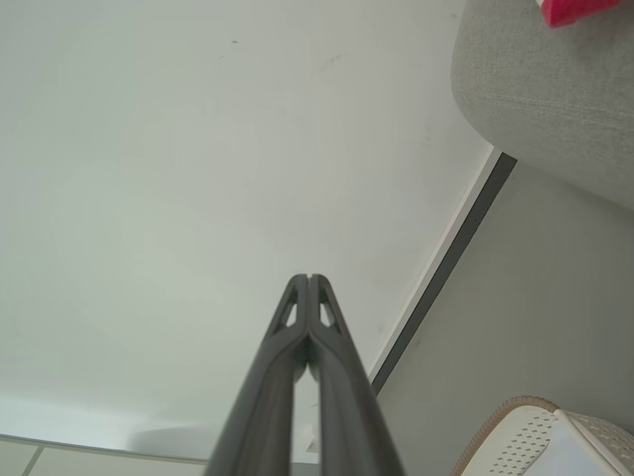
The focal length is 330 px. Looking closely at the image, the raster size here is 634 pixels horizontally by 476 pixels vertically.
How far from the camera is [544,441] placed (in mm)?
427

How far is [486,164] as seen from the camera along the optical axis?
26.74 inches

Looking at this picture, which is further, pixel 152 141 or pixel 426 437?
pixel 426 437

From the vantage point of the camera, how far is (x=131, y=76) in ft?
1.817

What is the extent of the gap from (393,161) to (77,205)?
0.644 meters

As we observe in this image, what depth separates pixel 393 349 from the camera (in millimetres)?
900

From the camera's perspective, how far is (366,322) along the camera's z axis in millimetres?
852

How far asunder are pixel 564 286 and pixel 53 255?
1.001 m

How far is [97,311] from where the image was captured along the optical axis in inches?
29.78

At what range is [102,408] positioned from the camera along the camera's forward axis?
2.990 ft

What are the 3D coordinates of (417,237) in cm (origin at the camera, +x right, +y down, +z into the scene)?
(23.0, -0.2, 75.2)

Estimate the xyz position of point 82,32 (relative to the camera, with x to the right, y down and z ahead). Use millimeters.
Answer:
(-376, -329, 518)

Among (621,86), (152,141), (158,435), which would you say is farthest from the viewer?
(158,435)

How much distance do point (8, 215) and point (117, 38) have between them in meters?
0.425

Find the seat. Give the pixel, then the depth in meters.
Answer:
(592, 99), 0.205 meters

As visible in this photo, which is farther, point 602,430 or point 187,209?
point 187,209

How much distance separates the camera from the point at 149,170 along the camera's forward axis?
62.6 cm

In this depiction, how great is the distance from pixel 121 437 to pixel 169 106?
1.053 m
